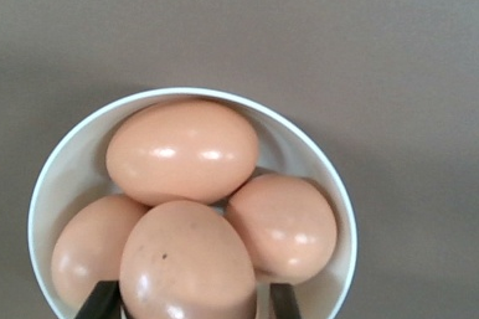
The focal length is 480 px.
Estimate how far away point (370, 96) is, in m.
0.203
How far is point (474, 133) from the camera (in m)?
0.205
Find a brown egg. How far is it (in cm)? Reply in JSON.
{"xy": [87, 250], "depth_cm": 17.2}
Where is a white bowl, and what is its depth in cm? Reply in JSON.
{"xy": [73, 178], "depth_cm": 18.8}
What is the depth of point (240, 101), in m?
0.165
